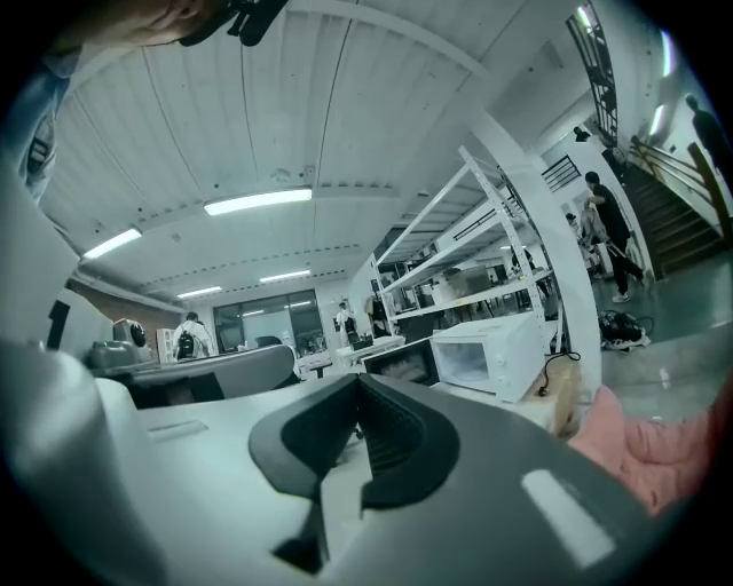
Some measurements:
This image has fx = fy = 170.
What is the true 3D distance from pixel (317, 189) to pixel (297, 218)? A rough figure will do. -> Roughly 2ft
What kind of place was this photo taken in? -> A large indoor workshop or lab
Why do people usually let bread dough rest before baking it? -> So that it can rise
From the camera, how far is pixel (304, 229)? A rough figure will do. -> Roughly 9ft
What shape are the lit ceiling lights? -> Long, thin rectangles
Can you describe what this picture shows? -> A fisheye view past a dark gripper shows a busy indoor space with white metal shelves, a white microwave-like appliance, several people and a staircase.
